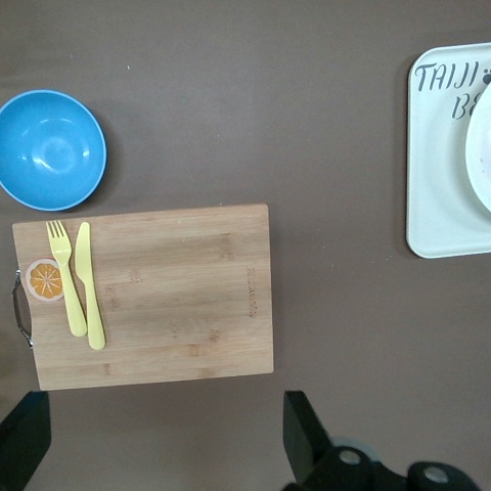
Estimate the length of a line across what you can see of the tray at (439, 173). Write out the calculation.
True size ~ 26.6 cm
Edges: (461, 46), (461, 255)
Size in the image = 255 - 46 = 209 px
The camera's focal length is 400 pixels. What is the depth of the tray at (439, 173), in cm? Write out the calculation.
Depth = focal length * true size / size in the image = 400 * 26.6 / 209 = 50.9 cm
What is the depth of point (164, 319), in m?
0.534
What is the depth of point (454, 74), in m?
0.494
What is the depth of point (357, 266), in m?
0.541
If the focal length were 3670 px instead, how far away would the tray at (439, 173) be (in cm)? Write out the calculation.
Depth = focal length * true size / size in the image = 3670 * 26.6 / 209 = 467.1 cm
